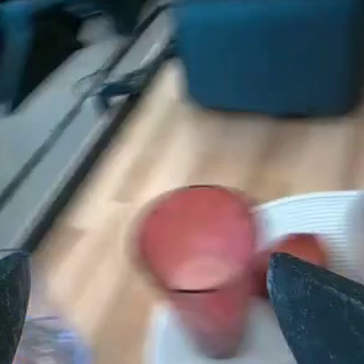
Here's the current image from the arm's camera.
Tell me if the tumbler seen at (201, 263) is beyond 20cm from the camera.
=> yes
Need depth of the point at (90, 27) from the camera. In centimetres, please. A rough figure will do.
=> 27cm
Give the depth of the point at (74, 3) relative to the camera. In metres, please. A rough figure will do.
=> 0.23m
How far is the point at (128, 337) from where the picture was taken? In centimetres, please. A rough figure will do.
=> 40cm
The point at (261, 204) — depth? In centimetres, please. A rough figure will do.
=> 49cm
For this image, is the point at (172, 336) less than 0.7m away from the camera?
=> yes
